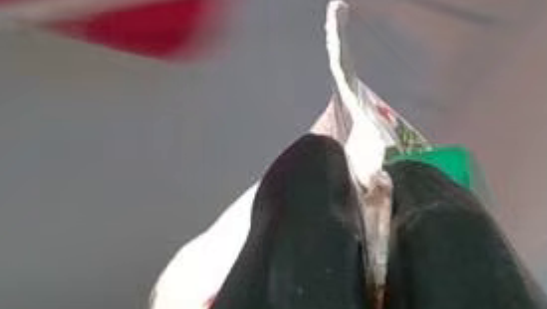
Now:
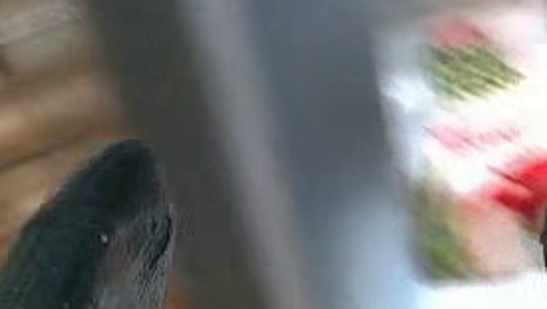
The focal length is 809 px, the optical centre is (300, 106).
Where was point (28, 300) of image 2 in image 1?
on the gripper
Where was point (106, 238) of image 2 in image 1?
on the gripper
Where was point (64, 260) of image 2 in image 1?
on the gripper
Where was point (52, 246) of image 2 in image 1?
on the gripper
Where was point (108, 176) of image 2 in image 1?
on the gripper
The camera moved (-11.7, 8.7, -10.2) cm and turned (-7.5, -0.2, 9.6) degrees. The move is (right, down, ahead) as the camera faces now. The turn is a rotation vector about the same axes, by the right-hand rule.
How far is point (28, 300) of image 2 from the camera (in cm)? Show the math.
Same point in image 1: it moves with the camera, so can't triangulate
Depth: about 6.7 cm
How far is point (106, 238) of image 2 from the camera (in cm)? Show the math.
Same point in image 1: it moves with the camera, so can't triangulate
Depth: about 7.5 cm
